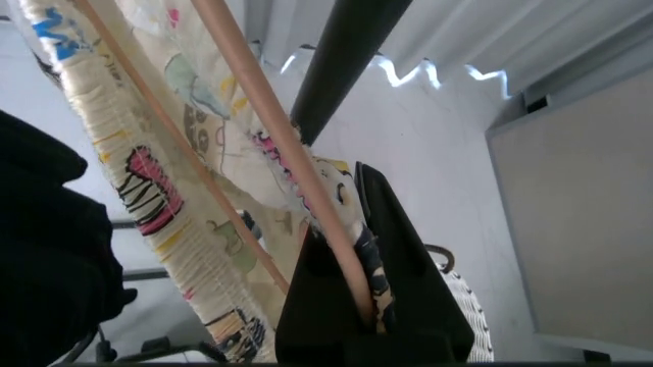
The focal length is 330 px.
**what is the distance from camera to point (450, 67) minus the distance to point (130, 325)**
39.1 centimeters

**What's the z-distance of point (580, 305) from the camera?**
105.9 centimeters

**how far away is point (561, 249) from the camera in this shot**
109.9 centimeters

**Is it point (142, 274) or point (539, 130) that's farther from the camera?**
point (539, 130)

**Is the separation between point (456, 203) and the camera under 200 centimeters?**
yes

